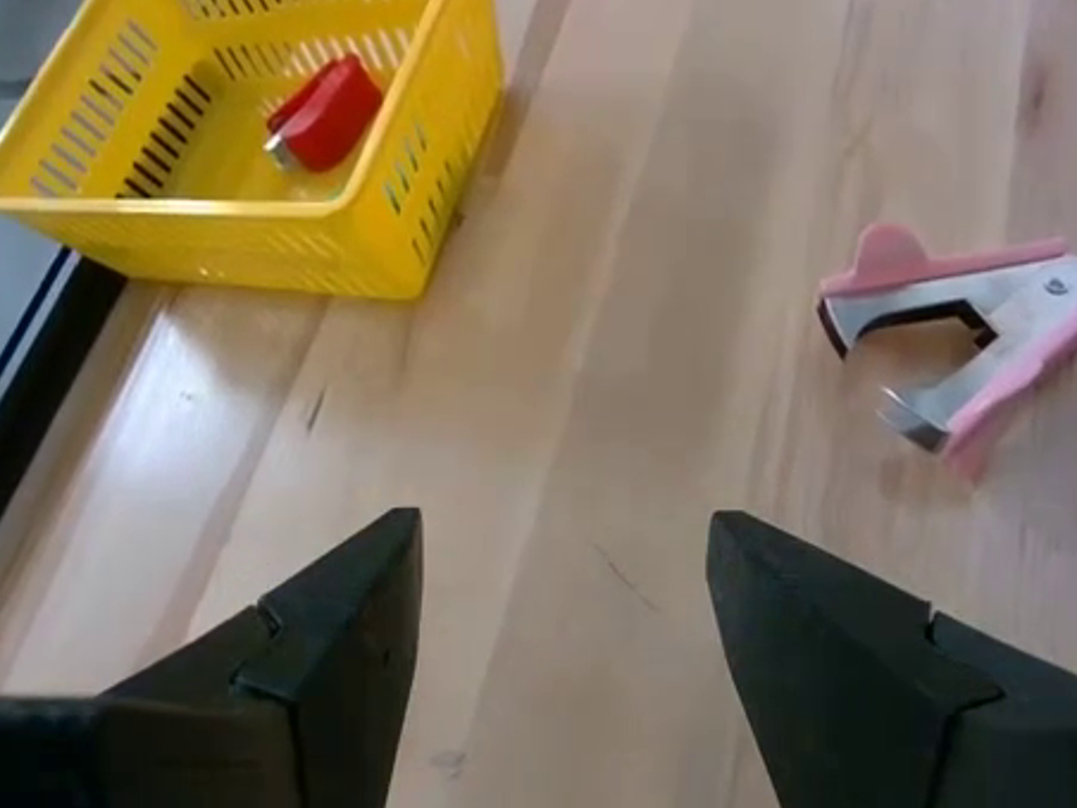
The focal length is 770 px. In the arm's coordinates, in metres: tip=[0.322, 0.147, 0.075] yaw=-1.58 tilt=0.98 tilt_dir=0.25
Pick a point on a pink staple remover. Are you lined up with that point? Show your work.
Pink staple remover: pixel (978, 318)
Spot straight below the gripper: (664, 682)
Gap right in the image ≈ 0.076 m
Gap up in the image ≈ 0.061 m
Image right, in the arm's axes = (cos(yaw), sin(yaw)) = (cos(-1.58), sin(-1.58)) = (-0.009, -1.000)
Image up, in the arm's axes = (-sin(yaw), cos(yaw)) = (1.000, -0.009)
Move = gap right * image right + gap up * image up = 0.076 * (-0.009, -1.000) + 0.061 * (1.000, -0.009) = (0.060, -0.077) m
Goal = tip + move = (0.322, 0.147) + (0.060, -0.077) = (0.382, 0.070) m
Distance to move = sqrt(0.060^2 + (-0.077)^2) = 0.098 m
Lined up (within 0.02 m)? 0.098 >= 0.02, so no
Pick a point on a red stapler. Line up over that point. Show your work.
Red stapler: pixel (322, 110)
Spot straight below the gripper: (664, 682)
Gap right in the image ≈ -0.085 m
Gap up in the image ≈ 0.187 m
Image right, in the arm's axes = (cos(yaw), sin(yaw)) = (cos(-1.58), sin(-1.58)) = (-0.009, -1.000)
Image up, in the arm's axes = (-sin(yaw), cos(yaw)) = (1.000, -0.009)
Move = gap right * image right + gap up * image up = -0.085 * (-0.009, -1.000) + 0.187 * (1.000, -0.009) = (0.188, 0.083) m
Goal = tip + move = (0.322, 0.147) + (0.188, 0.083) = (0.510, 0.230) m
Distance to move = sqrt(0.188^2 + 0.083^2) = 0.206 m
Lined up before the move (within 0.02 m)? 0.206 >= 0.02, so no
